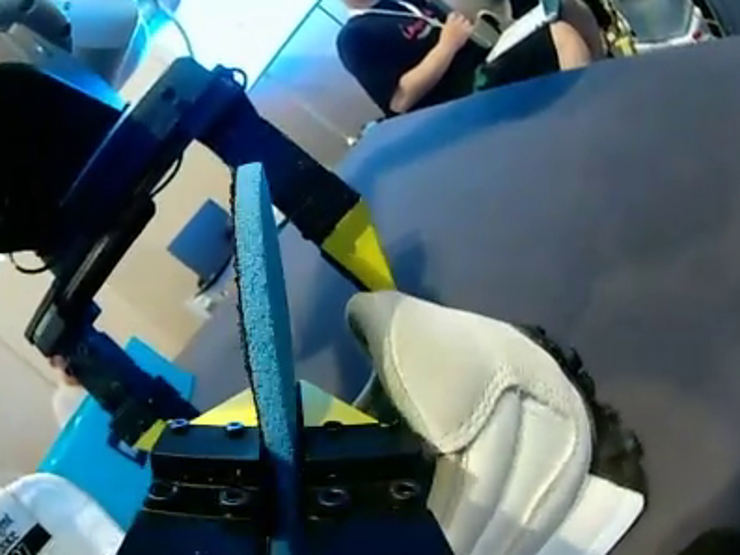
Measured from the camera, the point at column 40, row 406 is 159.6 centimeters away.
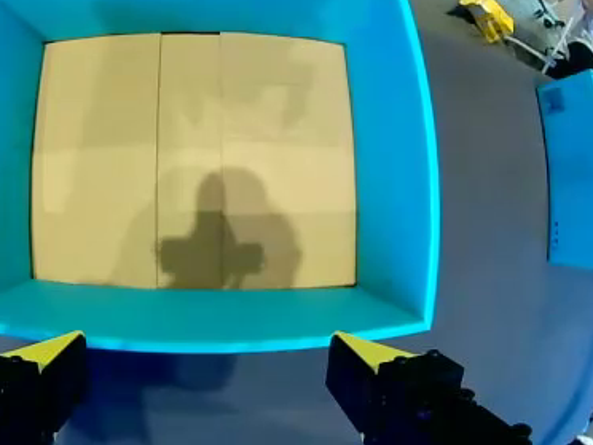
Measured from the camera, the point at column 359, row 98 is 34.6 centimeters away.
